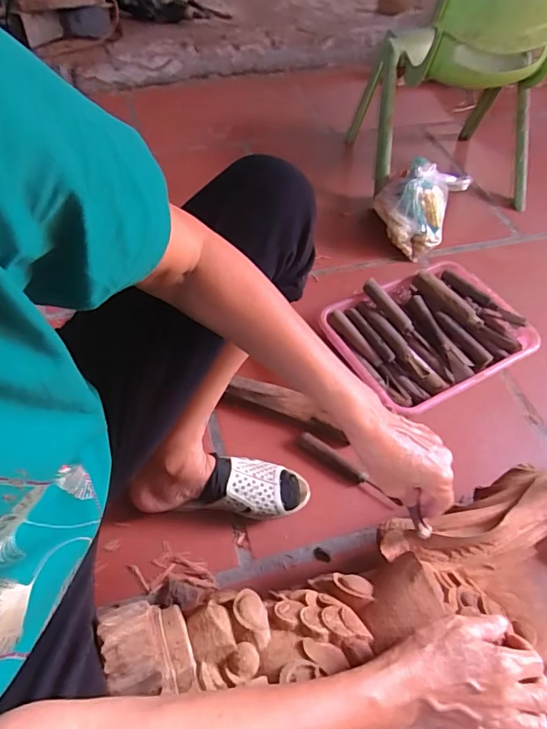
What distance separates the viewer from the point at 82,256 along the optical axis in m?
0.234

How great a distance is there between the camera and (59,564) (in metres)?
0.304

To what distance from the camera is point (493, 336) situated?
0.785 m

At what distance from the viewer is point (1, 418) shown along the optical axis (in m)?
0.243

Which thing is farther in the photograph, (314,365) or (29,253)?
(314,365)

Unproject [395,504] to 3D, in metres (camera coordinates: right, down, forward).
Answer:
(0.172, 0.198, 0.656)

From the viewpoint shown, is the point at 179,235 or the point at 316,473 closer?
the point at 179,235

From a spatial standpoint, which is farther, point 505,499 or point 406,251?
point 406,251

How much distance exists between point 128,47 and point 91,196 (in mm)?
1347

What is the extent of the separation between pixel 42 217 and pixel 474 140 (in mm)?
1439

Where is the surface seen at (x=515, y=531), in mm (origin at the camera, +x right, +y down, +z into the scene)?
(261, 180, 501)

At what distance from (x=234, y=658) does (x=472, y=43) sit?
108.7cm

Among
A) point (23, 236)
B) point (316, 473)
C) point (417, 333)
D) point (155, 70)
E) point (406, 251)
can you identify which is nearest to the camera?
point (23, 236)

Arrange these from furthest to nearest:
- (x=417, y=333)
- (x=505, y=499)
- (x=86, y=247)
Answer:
(x=417, y=333) > (x=505, y=499) > (x=86, y=247)

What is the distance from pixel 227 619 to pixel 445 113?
4.897 ft

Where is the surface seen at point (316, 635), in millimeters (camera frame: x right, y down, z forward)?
(37, 233, 400)

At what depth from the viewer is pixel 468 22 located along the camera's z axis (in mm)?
865

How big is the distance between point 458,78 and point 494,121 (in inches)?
19.44

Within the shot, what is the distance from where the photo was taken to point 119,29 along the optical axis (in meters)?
1.247

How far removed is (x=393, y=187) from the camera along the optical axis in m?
0.980

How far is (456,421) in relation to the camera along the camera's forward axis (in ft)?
2.411

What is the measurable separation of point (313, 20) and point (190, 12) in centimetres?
54.3

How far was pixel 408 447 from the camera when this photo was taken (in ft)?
1.362
